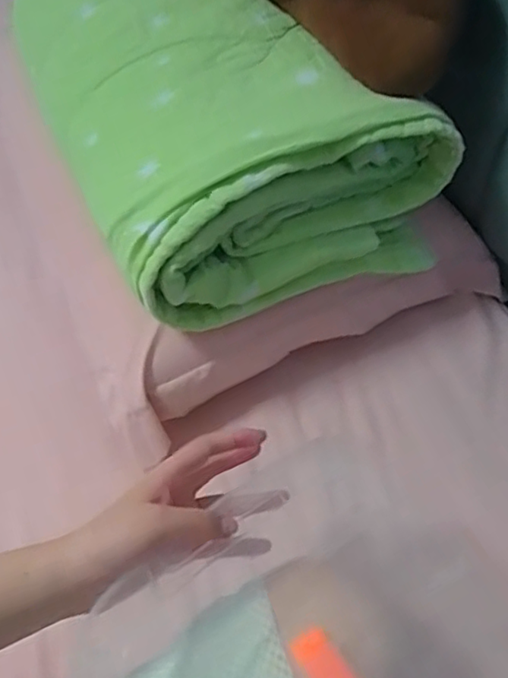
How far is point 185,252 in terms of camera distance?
0.477 meters

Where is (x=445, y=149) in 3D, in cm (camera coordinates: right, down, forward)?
(17.1, -16.9, 53.1)

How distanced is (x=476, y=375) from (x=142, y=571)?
1.260 ft

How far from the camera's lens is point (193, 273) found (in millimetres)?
516

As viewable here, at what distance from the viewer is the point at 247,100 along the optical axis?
50.4cm

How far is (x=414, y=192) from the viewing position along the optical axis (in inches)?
21.70

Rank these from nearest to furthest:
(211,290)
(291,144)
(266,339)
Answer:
(291,144) → (211,290) → (266,339)

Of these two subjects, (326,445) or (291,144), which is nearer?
(291,144)

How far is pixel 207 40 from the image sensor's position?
21.95 inches

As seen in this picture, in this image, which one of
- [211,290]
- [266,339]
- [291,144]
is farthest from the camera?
[266,339]

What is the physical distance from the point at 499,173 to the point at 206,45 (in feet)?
1.013

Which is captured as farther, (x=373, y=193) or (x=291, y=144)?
(x=373, y=193)

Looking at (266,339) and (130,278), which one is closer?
(130,278)

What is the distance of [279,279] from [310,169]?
102 millimetres

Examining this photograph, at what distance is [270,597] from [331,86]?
39.8 cm

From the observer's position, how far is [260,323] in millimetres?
565

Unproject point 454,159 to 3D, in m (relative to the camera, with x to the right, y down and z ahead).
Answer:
(0.178, -0.160, 0.530)

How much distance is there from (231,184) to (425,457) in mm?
300

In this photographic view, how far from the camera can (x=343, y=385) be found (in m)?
0.582

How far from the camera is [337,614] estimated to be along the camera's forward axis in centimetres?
38.4

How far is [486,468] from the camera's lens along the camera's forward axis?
0.555 meters

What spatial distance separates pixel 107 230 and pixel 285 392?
22.3cm

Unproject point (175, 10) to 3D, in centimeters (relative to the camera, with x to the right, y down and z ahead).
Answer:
(-7.9, -32.7, 58.0)
